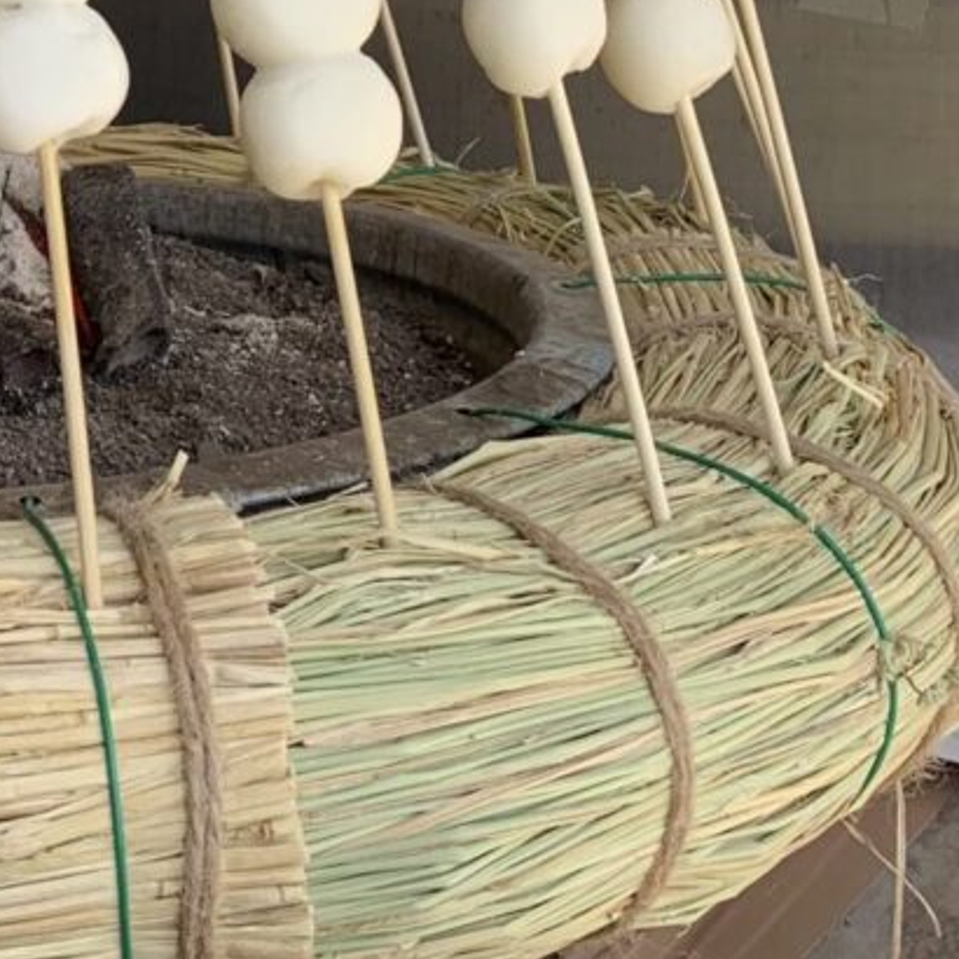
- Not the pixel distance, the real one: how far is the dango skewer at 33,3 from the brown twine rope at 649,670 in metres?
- About 0.29 m, straight-line.
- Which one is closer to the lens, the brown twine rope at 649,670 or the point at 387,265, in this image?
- The brown twine rope at 649,670 is closest.
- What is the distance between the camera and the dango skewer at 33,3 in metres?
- It's about 1.24 m away.
